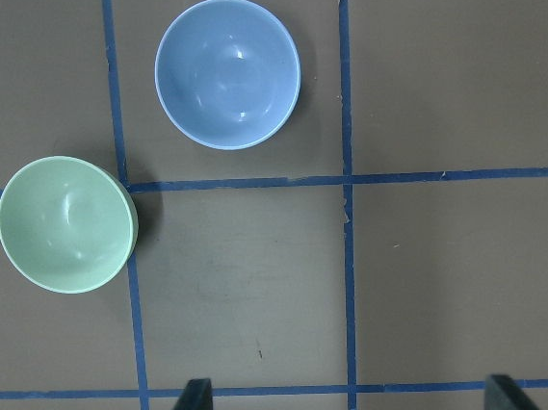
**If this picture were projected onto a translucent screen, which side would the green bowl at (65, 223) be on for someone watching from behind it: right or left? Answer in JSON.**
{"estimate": "right"}

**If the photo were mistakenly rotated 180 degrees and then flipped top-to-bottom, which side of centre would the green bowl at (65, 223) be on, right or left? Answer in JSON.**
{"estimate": "right"}

